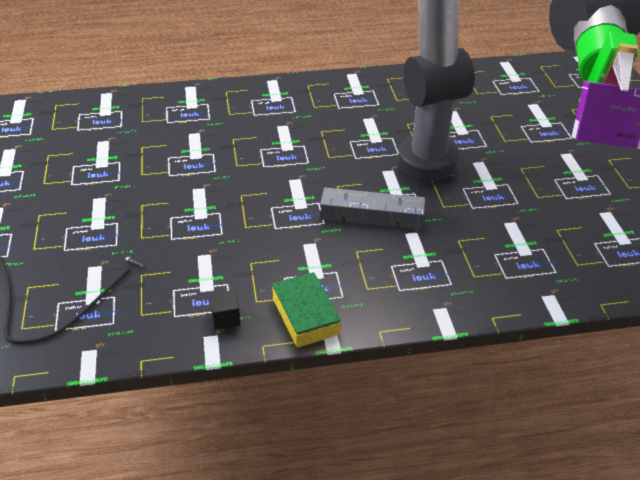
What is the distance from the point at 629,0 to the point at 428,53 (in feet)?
1.168

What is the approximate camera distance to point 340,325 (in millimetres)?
1188

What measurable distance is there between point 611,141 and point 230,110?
88.2 cm

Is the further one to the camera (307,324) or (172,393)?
(172,393)

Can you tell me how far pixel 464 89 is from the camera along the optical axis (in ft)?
4.410

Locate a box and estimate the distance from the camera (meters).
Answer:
(372, 208), 1.336 meters

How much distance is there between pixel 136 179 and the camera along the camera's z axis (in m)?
1.448

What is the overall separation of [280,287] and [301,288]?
0.107 feet

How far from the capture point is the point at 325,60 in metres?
3.004

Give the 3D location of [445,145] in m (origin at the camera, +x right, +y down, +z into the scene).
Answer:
(0.232, -0.175, 1.433)

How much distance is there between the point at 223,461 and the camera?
5.619 feet

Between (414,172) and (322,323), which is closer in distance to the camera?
(322,323)

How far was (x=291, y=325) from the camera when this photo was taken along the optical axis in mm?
1150

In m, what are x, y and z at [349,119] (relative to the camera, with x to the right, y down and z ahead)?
(0.061, -0.249, 1.601)

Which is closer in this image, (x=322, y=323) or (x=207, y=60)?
(x=322, y=323)

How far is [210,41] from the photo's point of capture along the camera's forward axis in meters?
3.106

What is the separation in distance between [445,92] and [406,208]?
0.210 metres

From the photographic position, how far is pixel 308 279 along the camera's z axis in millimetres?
1210
